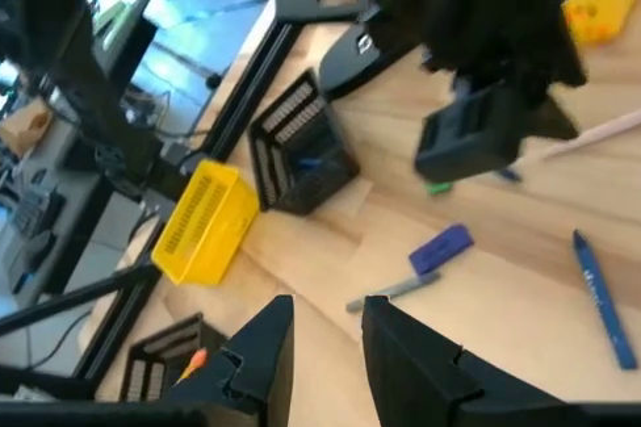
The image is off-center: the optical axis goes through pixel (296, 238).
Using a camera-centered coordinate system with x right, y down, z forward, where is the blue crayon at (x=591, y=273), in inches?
7.2, 0.8, 10.2
